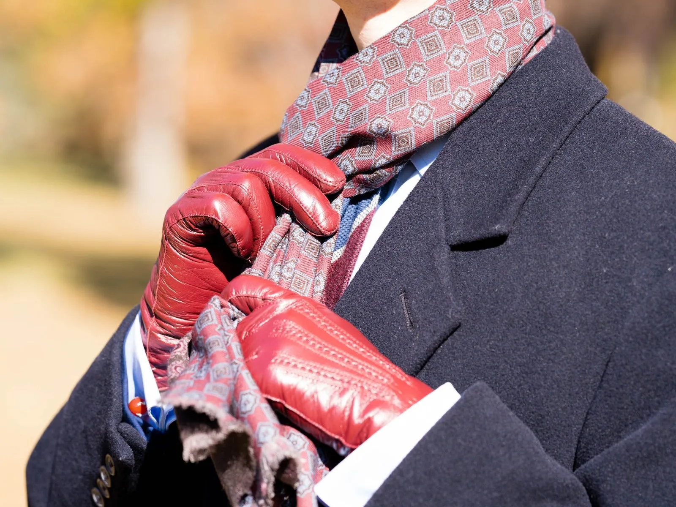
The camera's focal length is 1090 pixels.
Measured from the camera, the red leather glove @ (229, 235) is 66.8 centimeters away.
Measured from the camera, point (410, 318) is 62.5 centimeters away.
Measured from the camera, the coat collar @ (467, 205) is 64.7 centimeters away.
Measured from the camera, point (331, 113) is 70.4 centimeters away.
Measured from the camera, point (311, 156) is 70.1 centimeters away.
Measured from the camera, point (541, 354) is 60.1 centimeters away.
